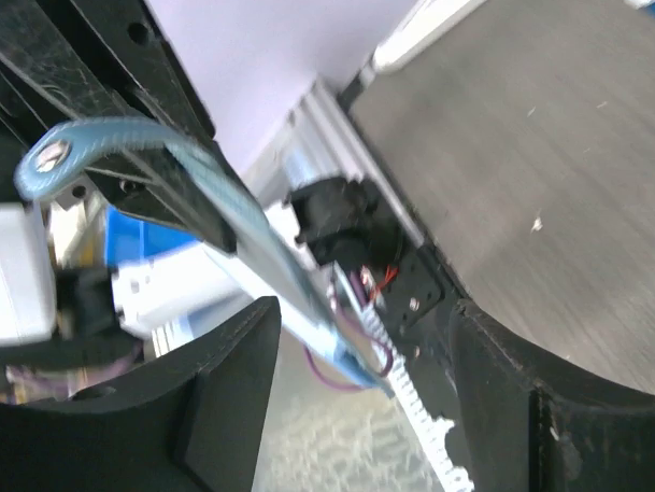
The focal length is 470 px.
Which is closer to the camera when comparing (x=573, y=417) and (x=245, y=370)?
(x=573, y=417)

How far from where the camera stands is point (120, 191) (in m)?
0.204

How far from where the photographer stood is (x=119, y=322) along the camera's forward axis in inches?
18.01

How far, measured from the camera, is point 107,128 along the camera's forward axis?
136mm

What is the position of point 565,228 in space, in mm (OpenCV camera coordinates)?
(227, -16, 424)

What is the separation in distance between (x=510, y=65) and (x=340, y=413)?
1.492 ft

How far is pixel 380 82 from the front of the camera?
635 mm

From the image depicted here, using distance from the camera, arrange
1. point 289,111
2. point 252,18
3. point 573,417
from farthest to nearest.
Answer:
point 289,111 → point 252,18 → point 573,417

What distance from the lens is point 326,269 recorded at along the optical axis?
63.8cm

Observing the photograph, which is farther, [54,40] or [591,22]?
[591,22]

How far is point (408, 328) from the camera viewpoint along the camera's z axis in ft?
1.718

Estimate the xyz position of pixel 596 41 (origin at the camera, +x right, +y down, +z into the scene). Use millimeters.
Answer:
(264, -201, 433)

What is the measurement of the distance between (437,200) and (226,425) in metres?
0.470

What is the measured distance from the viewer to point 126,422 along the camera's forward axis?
0.059 m

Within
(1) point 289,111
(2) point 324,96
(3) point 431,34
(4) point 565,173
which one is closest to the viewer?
(4) point 565,173

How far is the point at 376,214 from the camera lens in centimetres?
58.5

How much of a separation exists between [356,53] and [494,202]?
369mm

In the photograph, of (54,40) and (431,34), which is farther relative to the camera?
(431,34)

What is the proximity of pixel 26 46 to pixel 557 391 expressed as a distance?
0.178 metres

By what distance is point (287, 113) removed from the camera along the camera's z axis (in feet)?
2.496

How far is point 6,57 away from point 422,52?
1.718 feet

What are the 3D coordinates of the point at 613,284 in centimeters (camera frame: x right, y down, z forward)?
(25.2, 3.4, 38.5)

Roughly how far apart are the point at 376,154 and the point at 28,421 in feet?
1.947
